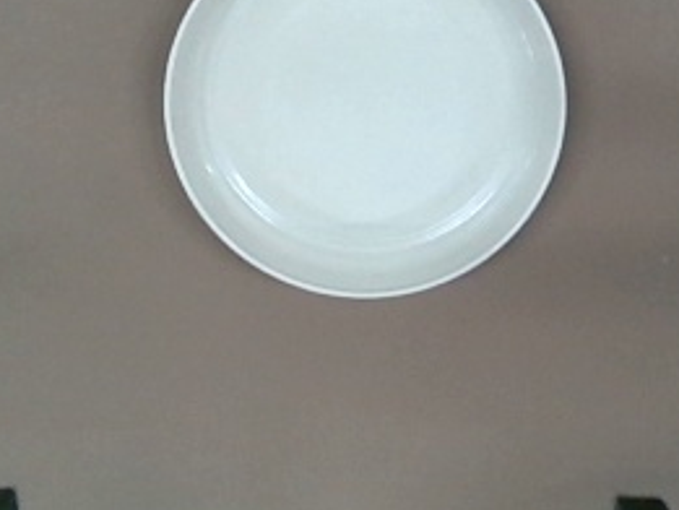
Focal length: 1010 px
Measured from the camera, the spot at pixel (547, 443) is 58.9 centimeters away.
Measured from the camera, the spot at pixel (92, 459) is 60.8 centimeters away.
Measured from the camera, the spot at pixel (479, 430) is 58.9 centimeters away.
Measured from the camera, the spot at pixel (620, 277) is 54.7 centimeters away.
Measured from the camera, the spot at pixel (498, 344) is 56.6 centimeters away.
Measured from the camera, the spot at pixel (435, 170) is 52.5 centimeters away.
